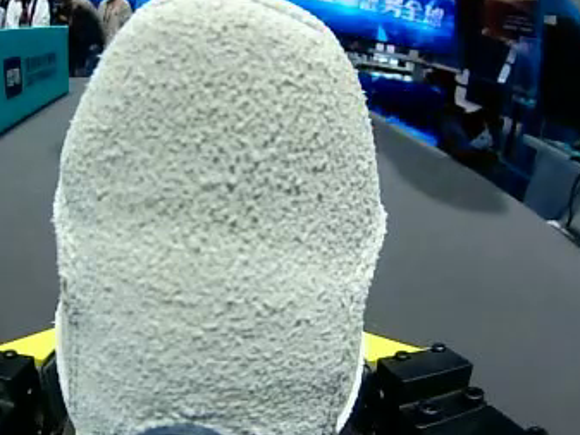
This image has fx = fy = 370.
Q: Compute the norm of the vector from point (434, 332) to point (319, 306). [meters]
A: 0.136 metres
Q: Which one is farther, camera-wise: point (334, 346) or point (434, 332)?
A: Point (434, 332)
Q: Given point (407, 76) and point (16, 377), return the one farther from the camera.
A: Point (407, 76)
